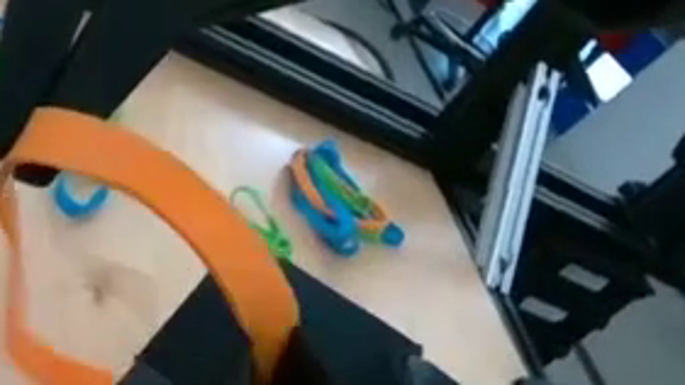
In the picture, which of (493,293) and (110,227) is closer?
(110,227)

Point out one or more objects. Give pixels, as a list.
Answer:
- orange rubber band [123,186]
- slack strand [20,317]

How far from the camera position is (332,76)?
573mm

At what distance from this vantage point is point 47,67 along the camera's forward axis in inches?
3.35

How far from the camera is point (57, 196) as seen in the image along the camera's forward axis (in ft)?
1.033

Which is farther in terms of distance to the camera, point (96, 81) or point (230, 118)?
point (230, 118)

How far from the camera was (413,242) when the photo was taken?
49.2cm

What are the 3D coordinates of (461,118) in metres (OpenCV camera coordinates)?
(0.079, -0.052, 0.576)

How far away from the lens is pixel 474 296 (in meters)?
0.489

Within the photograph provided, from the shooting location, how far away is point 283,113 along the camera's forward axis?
512 mm

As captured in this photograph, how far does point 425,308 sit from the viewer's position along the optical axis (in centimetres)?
44.3

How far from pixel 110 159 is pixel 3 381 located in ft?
0.613

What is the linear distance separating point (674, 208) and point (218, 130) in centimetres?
42.6

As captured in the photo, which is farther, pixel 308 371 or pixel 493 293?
pixel 493 293

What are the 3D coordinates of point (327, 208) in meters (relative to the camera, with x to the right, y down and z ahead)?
(-0.010, 0.008, 0.426)

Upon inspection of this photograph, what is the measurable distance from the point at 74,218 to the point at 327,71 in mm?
291

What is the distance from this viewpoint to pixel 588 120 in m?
3.734

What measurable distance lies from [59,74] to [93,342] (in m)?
0.208
